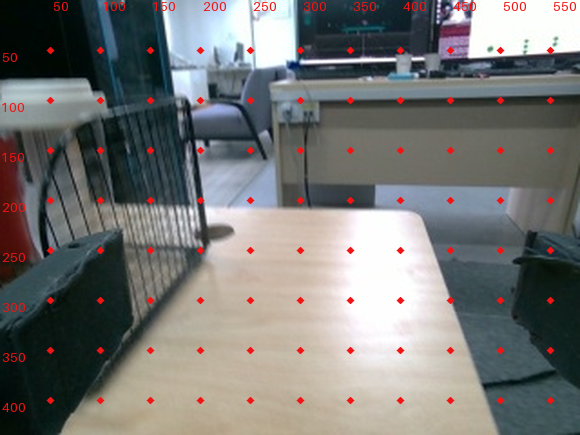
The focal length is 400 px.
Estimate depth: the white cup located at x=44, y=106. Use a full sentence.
In this image, the depth of the white cup located at x=44, y=106 is roughly 0.31 meters.
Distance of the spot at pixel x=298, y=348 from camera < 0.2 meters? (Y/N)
N.
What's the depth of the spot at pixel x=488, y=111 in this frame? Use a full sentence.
Along the camera's viewing axis, the spot at pixel x=488, y=111 is 1.48 meters out.
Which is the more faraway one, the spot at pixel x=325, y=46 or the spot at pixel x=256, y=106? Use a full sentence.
Ranking the spot at pixel x=325, y=46 and the spot at pixel x=256, y=106 by depth, the farther comes out as the spot at pixel x=256, y=106.
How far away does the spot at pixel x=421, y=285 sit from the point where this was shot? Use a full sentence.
In this image, the depth of the spot at pixel x=421, y=285 is roughly 0.35 meters.
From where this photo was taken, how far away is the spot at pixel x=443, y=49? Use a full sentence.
The camera is separated from the spot at pixel x=443, y=49 by 1.79 meters.
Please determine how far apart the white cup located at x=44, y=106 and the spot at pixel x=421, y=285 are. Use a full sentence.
Measured point to point, the white cup located at x=44, y=106 and the spot at pixel x=421, y=285 are 0.35 meters apart.
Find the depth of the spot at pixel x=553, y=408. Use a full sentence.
The distance between the lens and the spot at pixel x=553, y=408 is 0.93 meters.
